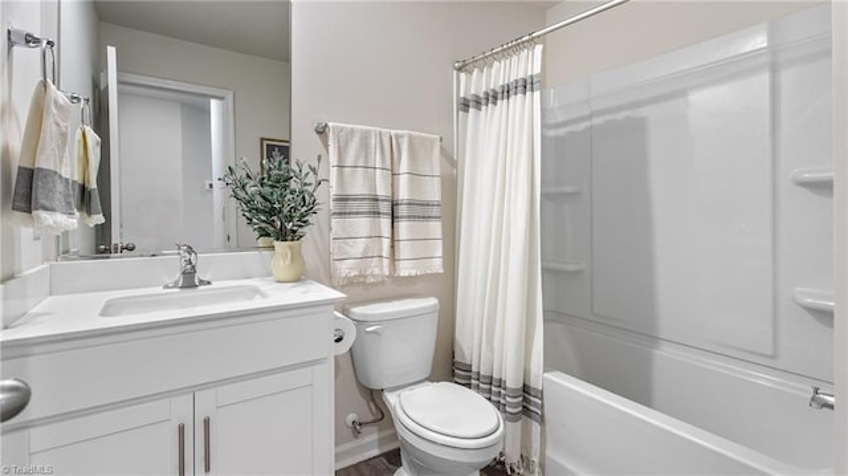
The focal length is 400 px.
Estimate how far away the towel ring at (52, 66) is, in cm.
98.5
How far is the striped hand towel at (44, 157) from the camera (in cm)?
94.5
